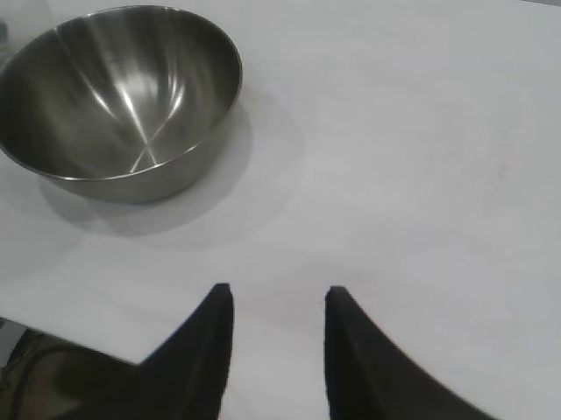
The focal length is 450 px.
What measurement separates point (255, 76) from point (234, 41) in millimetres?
67

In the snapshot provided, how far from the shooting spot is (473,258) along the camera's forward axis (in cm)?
35.1

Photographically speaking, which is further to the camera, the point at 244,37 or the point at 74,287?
the point at 244,37

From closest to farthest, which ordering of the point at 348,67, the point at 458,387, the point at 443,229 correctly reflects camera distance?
the point at 458,387 < the point at 443,229 < the point at 348,67

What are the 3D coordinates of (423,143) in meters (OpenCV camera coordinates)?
(0.131, -0.053, 0.420)

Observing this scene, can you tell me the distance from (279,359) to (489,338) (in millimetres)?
147

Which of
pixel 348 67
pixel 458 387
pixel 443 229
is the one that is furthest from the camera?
pixel 348 67

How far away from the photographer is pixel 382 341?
9.2 centimetres

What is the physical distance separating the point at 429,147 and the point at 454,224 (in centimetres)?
8.4

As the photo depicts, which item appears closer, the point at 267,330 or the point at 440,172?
the point at 267,330

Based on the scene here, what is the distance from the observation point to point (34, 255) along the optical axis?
36.1 centimetres

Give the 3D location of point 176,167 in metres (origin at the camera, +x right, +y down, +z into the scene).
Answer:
(-0.079, -0.024, 0.332)

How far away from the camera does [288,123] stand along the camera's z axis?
43.9 cm

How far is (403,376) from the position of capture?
0.261 ft

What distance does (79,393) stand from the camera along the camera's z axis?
0.301 metres

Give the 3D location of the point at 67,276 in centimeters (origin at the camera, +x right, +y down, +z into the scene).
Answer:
(-16.6, 5.8, 34.9)

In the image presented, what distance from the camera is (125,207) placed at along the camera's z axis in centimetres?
38.5

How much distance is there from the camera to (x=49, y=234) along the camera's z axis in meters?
0.372

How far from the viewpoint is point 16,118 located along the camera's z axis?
370 millimetres

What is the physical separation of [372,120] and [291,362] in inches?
9.62

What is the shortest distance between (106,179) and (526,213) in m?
0.328

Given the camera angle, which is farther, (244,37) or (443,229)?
(244,37)
